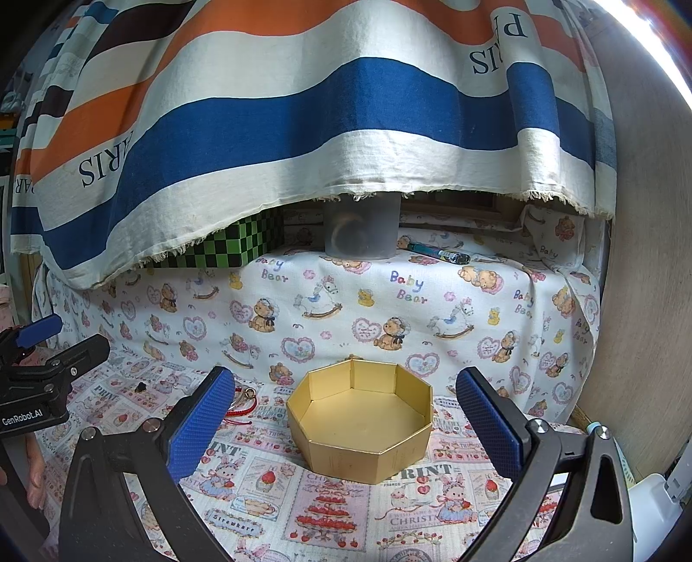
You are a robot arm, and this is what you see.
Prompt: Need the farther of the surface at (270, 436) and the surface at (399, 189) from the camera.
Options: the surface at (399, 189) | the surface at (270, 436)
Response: the surface at (270, 436)

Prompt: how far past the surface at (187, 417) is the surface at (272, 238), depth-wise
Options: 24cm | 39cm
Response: 24cm

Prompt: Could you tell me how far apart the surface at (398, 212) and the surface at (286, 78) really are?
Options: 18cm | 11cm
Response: 18cm

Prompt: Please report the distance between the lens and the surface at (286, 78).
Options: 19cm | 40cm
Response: 19cm

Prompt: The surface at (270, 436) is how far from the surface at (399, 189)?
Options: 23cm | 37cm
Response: 23cm

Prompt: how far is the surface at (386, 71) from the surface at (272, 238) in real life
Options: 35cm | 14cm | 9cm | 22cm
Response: 22cm

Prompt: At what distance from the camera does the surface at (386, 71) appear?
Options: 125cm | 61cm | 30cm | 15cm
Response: 15cm

